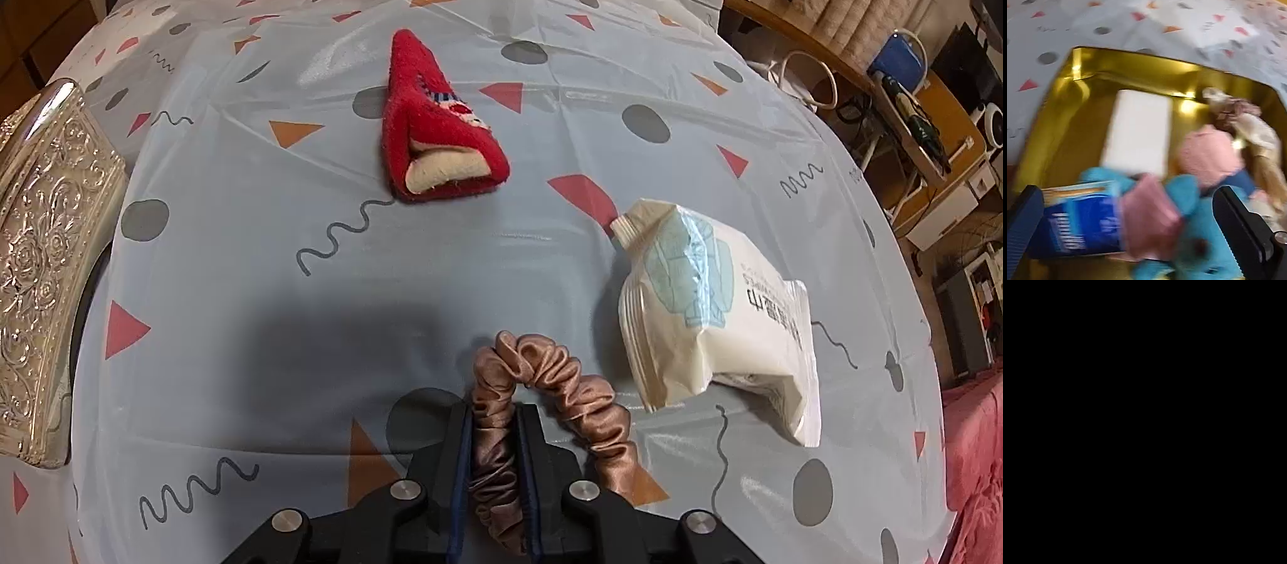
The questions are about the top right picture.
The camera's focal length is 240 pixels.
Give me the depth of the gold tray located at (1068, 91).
28 centimetres or so.
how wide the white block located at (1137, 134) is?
6 centimetres or so.
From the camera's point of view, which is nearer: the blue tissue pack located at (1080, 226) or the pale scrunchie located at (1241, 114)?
the blue tissue pack
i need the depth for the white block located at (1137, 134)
23 centimetres.
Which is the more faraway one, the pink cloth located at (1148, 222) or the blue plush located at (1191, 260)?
The pink cloth, it's more distant.
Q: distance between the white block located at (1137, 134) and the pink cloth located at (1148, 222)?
Best guess: 9 centimetres.
